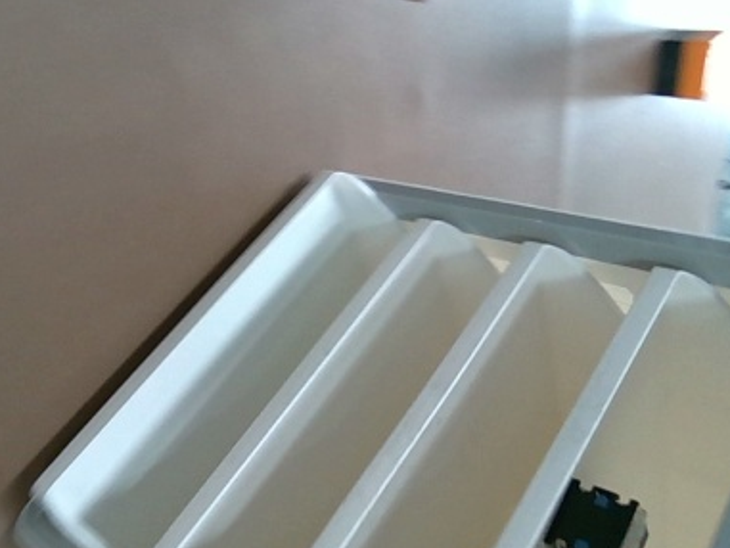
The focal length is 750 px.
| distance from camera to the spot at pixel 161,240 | 38.6 cm |
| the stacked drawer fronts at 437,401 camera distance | 35.4 cm |
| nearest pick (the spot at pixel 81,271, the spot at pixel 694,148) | the spot at pixel 81,271 |
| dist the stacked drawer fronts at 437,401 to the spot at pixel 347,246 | 15.4 cm |
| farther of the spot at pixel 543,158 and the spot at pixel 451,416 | the spot at pixel 543,158 |
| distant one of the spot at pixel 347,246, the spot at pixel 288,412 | the spot at pixel 347,246 |
